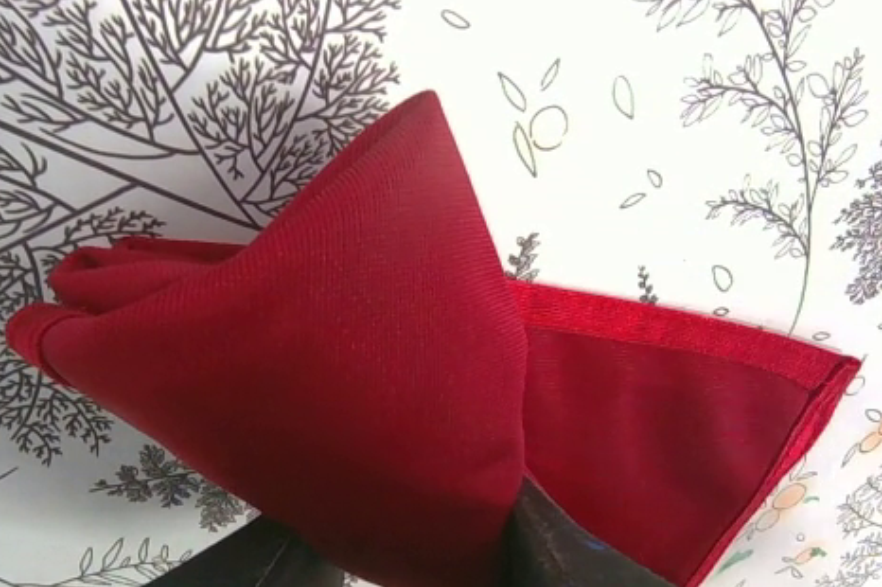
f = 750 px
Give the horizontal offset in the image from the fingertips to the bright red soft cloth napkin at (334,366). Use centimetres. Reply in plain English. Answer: It's 1.1 cm to the left.
